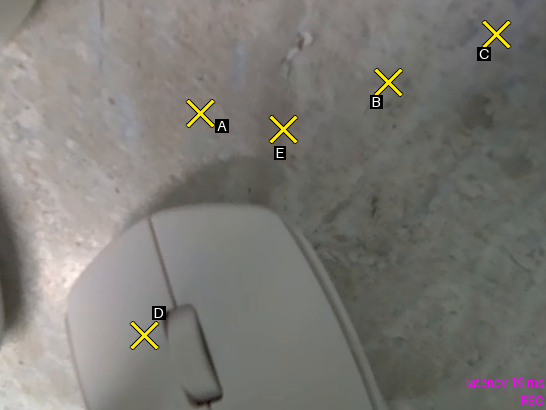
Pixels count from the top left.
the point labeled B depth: 8.6 cm
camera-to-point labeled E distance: 8.8 cm
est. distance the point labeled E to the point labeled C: 4.2 cm
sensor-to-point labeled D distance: 7.3 cm
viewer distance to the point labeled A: 8.6 cm
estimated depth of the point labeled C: 8.5 cm
